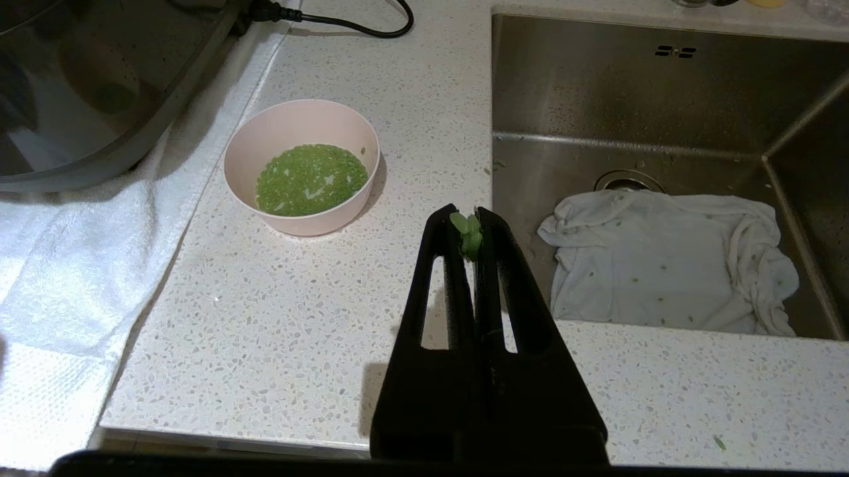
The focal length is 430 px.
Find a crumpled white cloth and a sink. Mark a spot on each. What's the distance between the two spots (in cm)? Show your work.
Crumpled white cloth: pixel (670, 264), depth: about 54.0 cm
Sink: pixel (664, 132), depth: about 61.8 cm
Offset in the image plane: about 19.1 cm
Depth offset = 61.8 - 54.0 = 7.8 cm
Total distance = sqrt(offset in the image plane^2 + depth offset^2) = sqrt(19.1^2 + 7.8^2) = 20.6 cm
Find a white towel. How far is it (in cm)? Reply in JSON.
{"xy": [60, 277], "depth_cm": 31.1}
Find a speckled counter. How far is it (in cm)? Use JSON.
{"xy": [318, 344], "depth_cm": 29.8}
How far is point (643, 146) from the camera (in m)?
0.638
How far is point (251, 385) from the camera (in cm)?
28.3
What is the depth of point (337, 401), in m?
0.280
